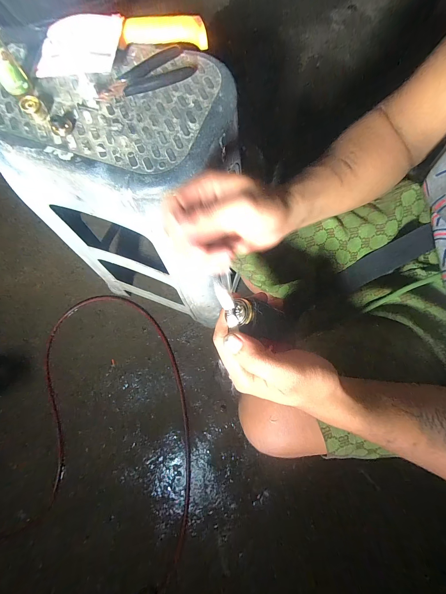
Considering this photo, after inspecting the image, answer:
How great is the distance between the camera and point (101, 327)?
32.15 inches

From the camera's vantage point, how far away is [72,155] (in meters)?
0.28

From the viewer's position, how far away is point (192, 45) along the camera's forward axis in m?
0.32

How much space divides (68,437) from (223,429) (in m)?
0.47

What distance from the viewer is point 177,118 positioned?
29.8cm

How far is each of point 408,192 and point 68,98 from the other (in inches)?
17.42

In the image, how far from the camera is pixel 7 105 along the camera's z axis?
0.985 ft

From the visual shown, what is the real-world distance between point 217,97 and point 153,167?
0.426 ft

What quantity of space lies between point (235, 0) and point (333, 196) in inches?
58.57

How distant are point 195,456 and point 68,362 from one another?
19.61 inches

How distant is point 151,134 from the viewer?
291mm

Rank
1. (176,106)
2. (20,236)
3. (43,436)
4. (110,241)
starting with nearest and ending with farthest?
(176,106) → (110,241) → (43,436) → (20,236)

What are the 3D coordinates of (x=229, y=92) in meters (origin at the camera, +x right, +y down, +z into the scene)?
(0.008, -0.263, 0.312)

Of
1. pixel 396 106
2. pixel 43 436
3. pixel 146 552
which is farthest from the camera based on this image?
pixel 43 436

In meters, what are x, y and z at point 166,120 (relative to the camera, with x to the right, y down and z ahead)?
(-0.069, -0.216, 0.297)

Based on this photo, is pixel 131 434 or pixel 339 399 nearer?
pixel 339 399

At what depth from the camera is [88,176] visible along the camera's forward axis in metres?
0.29

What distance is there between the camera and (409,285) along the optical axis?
11.17 inches

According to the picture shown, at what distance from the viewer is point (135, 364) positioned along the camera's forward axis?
792mm

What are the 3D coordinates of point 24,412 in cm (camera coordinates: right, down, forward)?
(-64.6, 37.6, 79.0)

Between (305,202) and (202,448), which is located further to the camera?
(202,448)

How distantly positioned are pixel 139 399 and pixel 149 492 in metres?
0.26
